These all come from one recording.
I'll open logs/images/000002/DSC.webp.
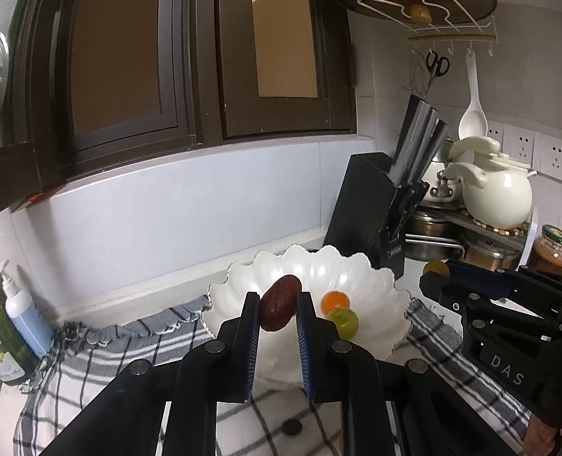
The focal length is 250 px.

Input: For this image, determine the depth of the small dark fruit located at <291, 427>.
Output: 205 mm
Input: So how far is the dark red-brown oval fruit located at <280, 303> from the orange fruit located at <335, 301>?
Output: 261 mm
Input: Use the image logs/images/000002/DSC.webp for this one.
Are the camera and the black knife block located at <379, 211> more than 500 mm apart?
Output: no
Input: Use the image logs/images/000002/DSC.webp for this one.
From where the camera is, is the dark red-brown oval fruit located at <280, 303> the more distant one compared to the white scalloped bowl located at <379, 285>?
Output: no
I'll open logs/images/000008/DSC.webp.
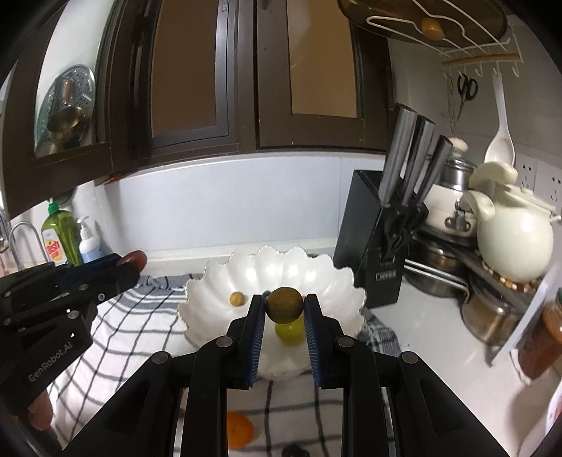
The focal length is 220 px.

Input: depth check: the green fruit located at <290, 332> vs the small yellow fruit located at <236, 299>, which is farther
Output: the small yellow fruit
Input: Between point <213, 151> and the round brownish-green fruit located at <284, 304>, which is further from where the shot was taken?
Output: point <213, 151>
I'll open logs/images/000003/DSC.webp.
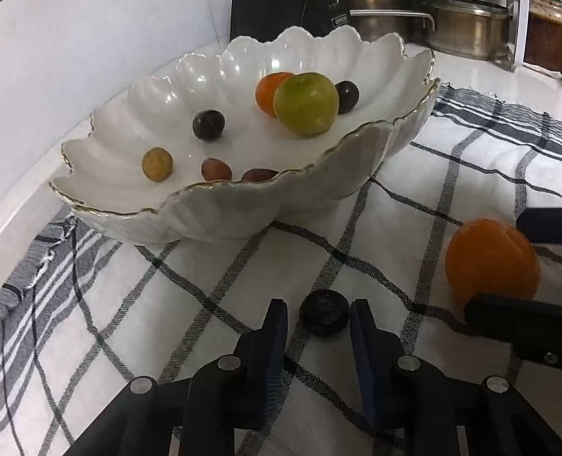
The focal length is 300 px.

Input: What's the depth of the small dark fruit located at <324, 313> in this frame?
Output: 121 mm
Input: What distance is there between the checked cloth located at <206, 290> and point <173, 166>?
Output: 126 mm
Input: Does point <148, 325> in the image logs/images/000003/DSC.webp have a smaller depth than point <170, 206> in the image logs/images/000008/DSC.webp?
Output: yes
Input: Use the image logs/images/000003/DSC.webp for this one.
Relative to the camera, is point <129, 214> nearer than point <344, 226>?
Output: yes
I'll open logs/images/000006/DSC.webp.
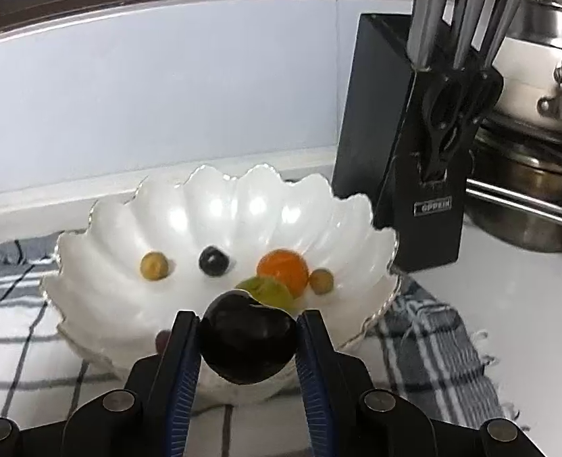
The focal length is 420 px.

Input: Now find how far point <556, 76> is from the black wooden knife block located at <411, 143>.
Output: 184 mm
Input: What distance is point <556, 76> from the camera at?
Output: 328 mm
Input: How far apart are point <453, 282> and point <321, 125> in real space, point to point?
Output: 248 mm
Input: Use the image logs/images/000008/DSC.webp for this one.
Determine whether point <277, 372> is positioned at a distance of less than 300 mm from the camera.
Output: yes
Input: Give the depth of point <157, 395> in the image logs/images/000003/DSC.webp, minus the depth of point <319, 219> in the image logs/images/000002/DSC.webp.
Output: -488 mm
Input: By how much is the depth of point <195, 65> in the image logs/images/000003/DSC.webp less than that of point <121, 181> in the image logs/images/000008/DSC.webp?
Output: 91 mm
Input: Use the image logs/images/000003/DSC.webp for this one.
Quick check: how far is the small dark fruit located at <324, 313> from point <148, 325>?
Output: 98 mm
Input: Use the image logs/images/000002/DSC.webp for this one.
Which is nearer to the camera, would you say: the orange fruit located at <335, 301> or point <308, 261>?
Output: the orange fruit located at <335, 301>
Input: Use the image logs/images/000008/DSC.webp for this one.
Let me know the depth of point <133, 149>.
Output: 424 mm
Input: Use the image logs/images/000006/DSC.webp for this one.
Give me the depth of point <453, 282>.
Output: 380 mm
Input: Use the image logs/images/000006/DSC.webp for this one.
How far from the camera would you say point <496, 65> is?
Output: 381 mm
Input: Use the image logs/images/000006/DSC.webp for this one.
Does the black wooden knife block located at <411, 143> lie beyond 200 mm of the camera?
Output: yes
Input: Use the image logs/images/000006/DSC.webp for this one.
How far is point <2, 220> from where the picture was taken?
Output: 437 mm
